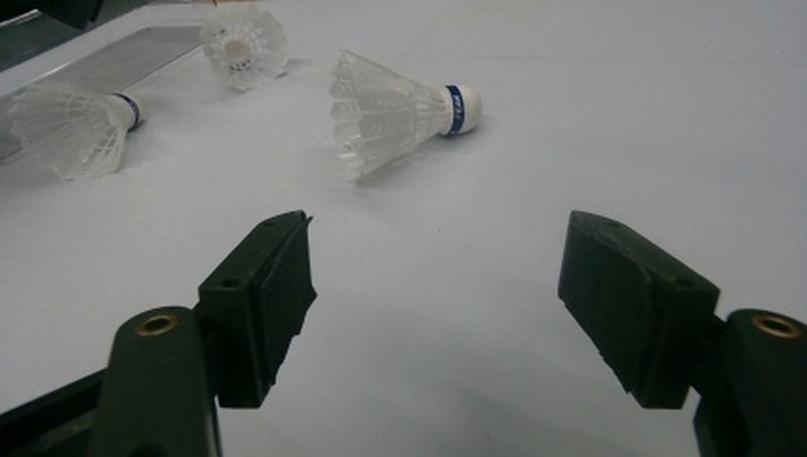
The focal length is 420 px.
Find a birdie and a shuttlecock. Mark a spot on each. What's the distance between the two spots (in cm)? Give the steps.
Birdie: at (391, 111), depth ≈ 19.1 cm
Shuttlecock: at (75, 122), depth ≈ 28.0 cm
Gap across the image ≈ 21.9 cm
Depth gap = 28.0 - 19.1 = 8.9 cm
Total distance = √(gap across the image² + depth gap²) = √(21.9² + 8.9²) = 23.6 cm
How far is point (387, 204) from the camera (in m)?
0.200
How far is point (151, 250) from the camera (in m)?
0.204
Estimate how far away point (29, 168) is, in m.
0.291
